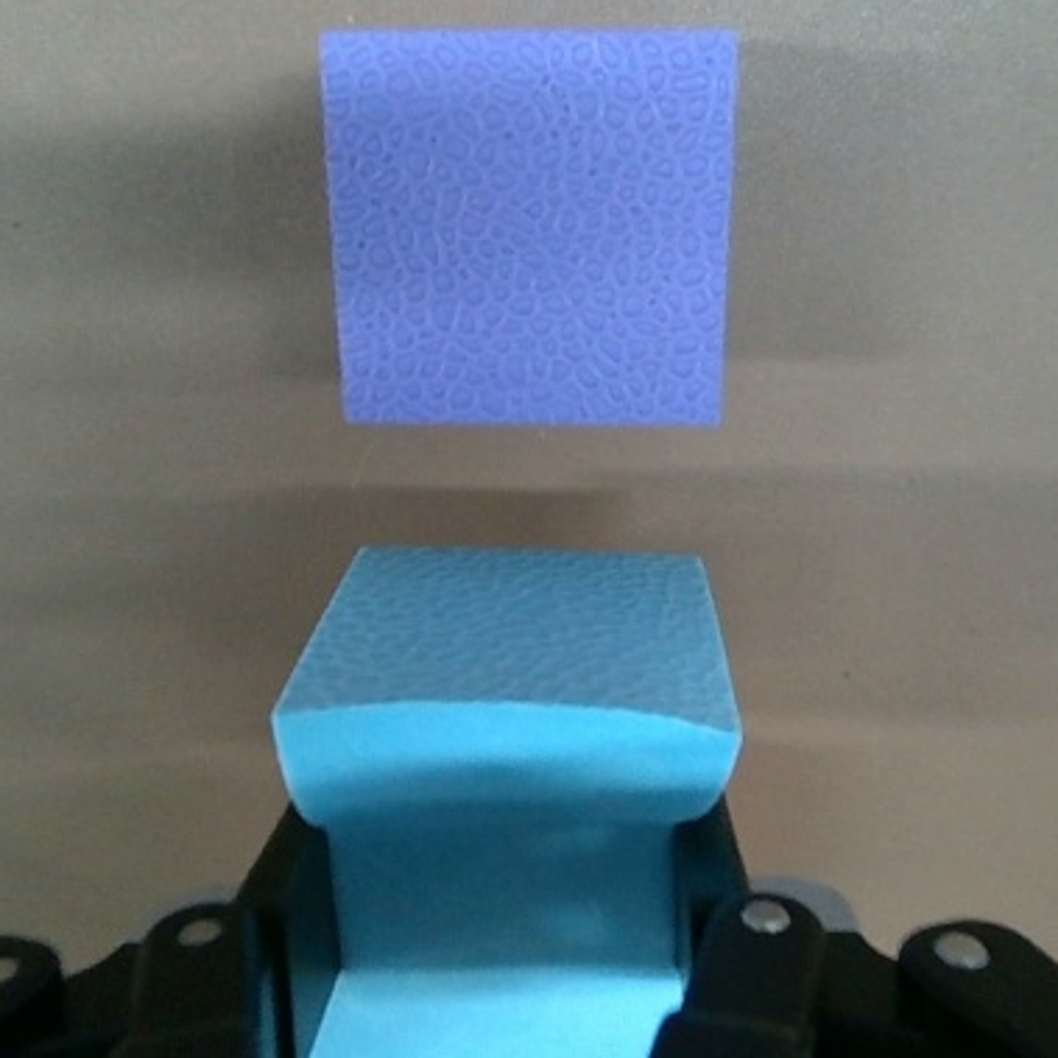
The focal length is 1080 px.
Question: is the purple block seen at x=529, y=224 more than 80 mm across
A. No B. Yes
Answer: A. No

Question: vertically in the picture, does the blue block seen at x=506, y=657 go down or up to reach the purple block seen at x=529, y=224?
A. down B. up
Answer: B. up

